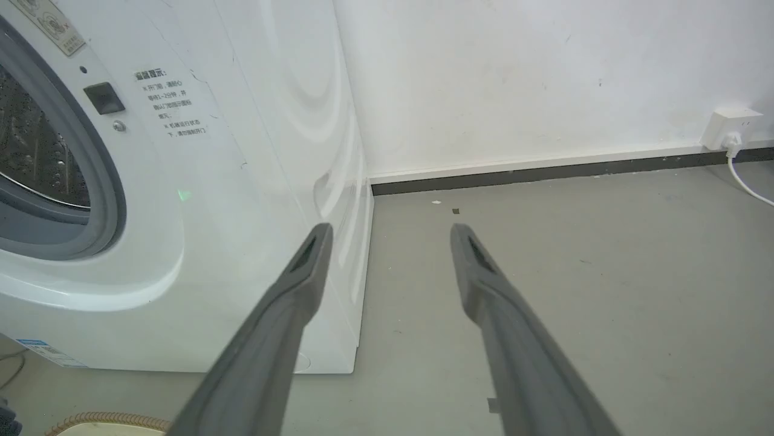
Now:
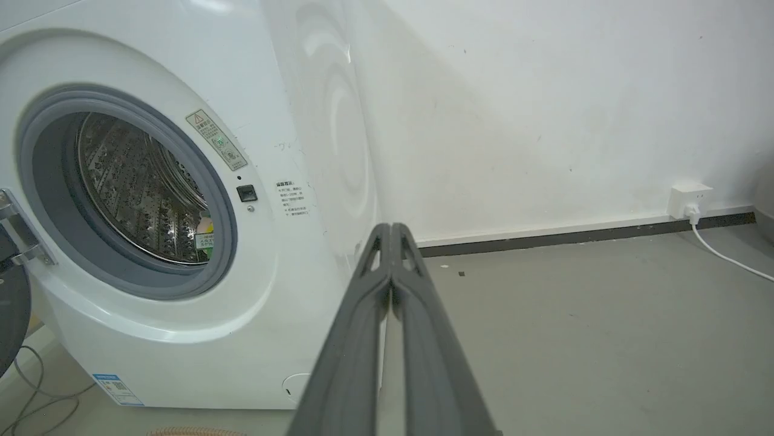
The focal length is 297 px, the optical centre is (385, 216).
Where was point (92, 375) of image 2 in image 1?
[17, 340]
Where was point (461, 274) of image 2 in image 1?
[455, 211]
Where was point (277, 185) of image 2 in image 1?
[137, 78]
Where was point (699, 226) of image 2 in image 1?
[735, 160]
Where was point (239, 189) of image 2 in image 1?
[90, 91]
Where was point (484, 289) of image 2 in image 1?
[481, 230]
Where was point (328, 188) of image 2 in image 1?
[250, 89]
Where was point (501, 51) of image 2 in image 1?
out of view
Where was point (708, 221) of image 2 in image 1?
[747, 154]
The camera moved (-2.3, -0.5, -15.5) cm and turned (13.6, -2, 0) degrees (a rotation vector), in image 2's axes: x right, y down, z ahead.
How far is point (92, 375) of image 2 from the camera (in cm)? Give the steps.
In image 1: (17, 340)
Lens distortion: too large to triangulate
Estimated depth: about 59.7 cm
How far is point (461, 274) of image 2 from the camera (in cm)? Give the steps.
In image 1: (455, 211)
Lens distortion: small
Without the rotation = (455, 211) rotated by (-13.6, 2, 0) degrees = (468, 283)
Shift in y = 283 - 274 = 9 px, too small to triangulate
Estimated depth: about 91.6 cm
